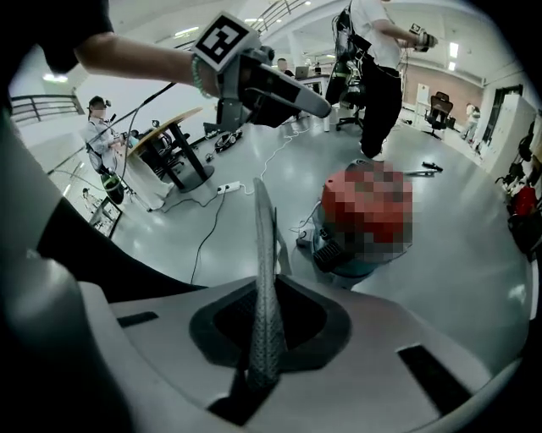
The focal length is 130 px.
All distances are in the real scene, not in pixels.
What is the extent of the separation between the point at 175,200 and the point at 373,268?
6.169 ft

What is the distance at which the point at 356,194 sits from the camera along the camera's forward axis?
0.843 feet

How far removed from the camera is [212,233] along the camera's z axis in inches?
35.21

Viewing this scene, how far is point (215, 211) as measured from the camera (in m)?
1.043

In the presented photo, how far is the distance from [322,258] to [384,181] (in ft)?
0.748

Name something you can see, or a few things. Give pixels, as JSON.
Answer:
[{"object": "dust bag", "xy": [264, 314]}]

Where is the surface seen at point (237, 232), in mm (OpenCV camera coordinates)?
(-233, 134, 850)

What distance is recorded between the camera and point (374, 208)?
0.731ft

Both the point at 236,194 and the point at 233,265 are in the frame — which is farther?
the point at 236,194

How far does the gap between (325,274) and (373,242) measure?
410mm

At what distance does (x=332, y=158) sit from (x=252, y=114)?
1203 mm

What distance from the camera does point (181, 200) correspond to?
1339mm

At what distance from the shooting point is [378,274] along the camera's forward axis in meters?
0.476

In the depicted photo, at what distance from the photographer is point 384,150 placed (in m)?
1.055

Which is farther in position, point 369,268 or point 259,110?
point 369,268

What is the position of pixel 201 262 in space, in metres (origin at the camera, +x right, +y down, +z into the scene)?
(-0.471, 0.335, 0.760)

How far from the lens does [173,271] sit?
0.758 metres

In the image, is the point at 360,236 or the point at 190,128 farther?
the point at 190,128
